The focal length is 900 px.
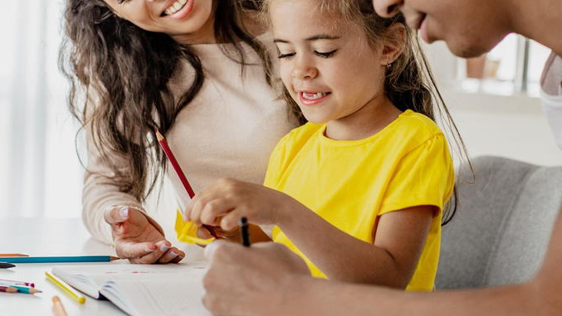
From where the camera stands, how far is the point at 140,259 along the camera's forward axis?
130 cm

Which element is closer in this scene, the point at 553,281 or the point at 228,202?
the point at 553,281

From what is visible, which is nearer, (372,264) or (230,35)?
(372,264)

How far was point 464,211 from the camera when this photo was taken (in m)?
1.89

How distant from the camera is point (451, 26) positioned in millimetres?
910

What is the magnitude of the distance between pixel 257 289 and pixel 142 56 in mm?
1082

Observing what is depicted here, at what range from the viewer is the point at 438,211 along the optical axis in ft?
4.18

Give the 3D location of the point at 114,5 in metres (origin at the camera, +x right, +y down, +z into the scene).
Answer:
(-0.32, -0.29, 1.74)

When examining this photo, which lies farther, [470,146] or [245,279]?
[470,146]

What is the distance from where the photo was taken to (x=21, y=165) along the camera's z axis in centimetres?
379

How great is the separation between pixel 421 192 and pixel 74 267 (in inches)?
19.0

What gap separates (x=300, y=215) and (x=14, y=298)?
1.15 ft

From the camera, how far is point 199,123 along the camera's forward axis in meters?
1.83

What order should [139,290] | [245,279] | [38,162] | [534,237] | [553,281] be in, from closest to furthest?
[553,281]
[245,279]
[139,290]
[534,237]
[38,162]

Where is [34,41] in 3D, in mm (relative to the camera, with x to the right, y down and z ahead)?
(-1023, -482, 3756)

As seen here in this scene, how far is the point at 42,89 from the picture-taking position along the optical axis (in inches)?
150

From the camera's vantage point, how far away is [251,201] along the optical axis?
108cm

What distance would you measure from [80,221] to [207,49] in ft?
1.60

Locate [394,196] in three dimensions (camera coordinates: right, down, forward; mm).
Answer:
(159, 54, 1246)

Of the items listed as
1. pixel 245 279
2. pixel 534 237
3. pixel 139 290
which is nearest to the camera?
pixel 245 279

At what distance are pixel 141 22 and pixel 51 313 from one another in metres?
0.90

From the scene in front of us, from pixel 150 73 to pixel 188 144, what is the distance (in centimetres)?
16

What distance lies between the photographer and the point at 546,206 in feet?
5.52
